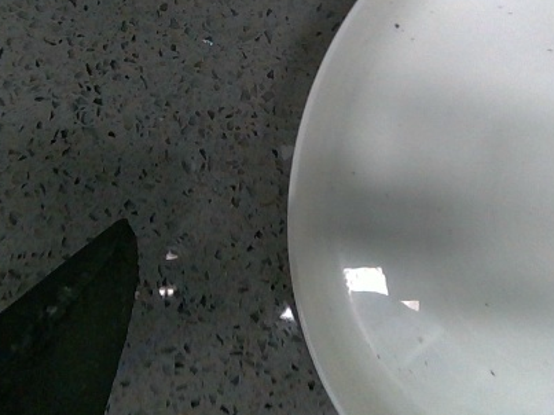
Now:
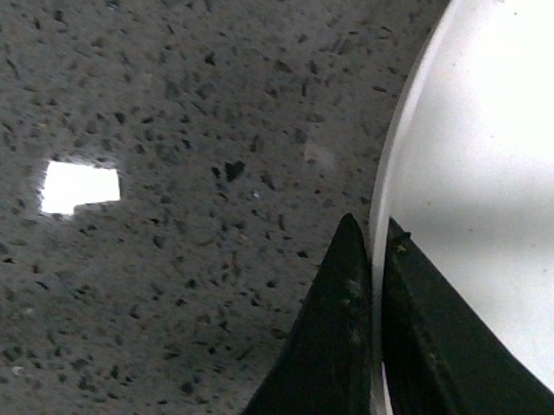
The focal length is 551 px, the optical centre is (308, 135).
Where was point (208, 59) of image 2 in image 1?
[270, 73]
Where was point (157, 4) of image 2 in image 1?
[237, 38]
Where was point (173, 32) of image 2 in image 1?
[247, 55]
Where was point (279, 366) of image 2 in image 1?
on the gripper
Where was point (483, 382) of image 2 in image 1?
on the gripper
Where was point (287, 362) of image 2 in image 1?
on the gripper
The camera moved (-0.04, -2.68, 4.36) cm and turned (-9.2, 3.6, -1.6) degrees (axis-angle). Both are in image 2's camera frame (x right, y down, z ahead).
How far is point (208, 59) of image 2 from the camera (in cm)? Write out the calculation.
In image 1: (270, 73)
Lens distortion: small
With the camera's turn undone = (270, 73) rotated by (9.2, -3.6, 1.6) degrees = (236, -21)
Disparity in y = -21 - 59 = -80 px
Pixels from centre = -21 - 135 = -156 px
Depth = (focal length * move down - pixels from centre * move ahead) / disparity = (551 * (-2.68) - (-156) * 4.36) / (-80) = (-1476.68 - (-680.16)) / (-80) = -796.52 / (-80) = 10.0 cm
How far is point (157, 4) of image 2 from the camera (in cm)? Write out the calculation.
In image 1: (237, 38)
Lens distortion: small
With the camera's turn undone = (237, 38) rotated by (9.2, -3.6, 1.6) degrees = (202, -61)
Disparity in y = -61 - 4 = -65 px
Pixels from centre = -61 - 135 = -196 px
Depth = (focal length * move down - pixels from centre * move ahead) / disparity = (551 * (-2.68) - (-196) * 4.36) / (-65) = (-1476.68 - (-854.56)) / (-65) = -622.12 / (-65) = 9.6 cm
